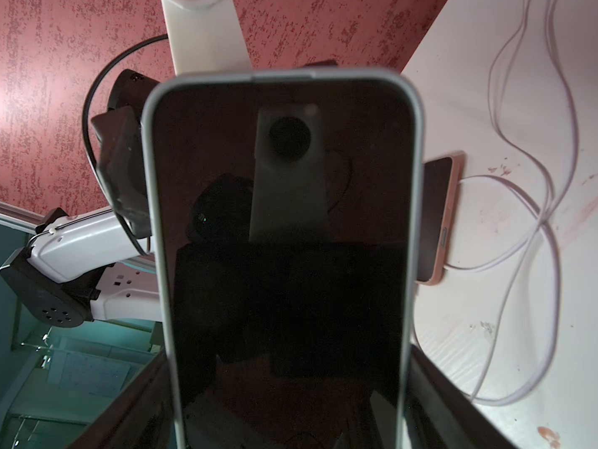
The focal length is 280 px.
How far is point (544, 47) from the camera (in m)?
0.302
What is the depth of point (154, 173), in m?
0.072
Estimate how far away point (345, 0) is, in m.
0.529
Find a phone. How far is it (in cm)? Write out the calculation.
Location: (444, 169)
Opposite edges: (421, 282), (445, 156)
Apparent span = √((445 − 421)² + (282 − 156)²) = 128 px
Actual span ≈ 14.7 cm
Distance = focal length × actual span ÷ apparent span = 280 × 14.7 ÷ 128 = 32.2 cm
